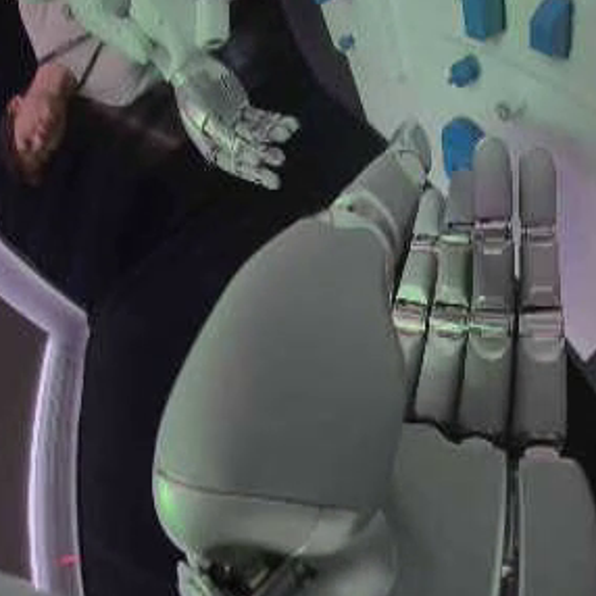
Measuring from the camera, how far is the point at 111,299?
148.0 cm

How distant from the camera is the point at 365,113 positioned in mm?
396

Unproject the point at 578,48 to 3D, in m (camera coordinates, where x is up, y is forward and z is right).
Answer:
(0.074, 0.052, 0.102)

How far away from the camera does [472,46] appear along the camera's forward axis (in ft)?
0.368

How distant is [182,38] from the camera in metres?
0.252

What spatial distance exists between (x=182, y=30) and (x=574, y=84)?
349 mm

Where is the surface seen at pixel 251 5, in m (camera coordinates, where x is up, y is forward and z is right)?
(0.700, 0.675, -0.180)

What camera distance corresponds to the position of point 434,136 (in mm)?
224

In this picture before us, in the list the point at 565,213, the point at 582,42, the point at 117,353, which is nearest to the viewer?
the point at 582,42

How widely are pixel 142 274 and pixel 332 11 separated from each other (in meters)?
1.293

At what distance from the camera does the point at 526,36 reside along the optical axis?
0.239 ft

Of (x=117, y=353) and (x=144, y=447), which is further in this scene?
(x=117, y=353)

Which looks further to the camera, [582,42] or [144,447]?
[144,447]

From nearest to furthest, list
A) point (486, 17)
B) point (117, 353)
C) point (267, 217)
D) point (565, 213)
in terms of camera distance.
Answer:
point (486, 17)
point (565, 213)
point (267, 217)
point (117, 353)

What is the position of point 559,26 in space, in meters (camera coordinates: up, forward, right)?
(0.076, 0.050, 0.089)

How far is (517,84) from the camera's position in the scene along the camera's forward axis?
9.6 centimetres

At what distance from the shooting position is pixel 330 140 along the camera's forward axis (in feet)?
2.650

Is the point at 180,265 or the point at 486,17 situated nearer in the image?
the point at 486,17

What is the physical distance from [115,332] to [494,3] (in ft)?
5.285

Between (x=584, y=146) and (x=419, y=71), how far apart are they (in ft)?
0.490

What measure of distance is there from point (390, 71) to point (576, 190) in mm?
206

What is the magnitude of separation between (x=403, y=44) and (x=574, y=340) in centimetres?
24.8

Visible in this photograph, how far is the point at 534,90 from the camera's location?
0.088m
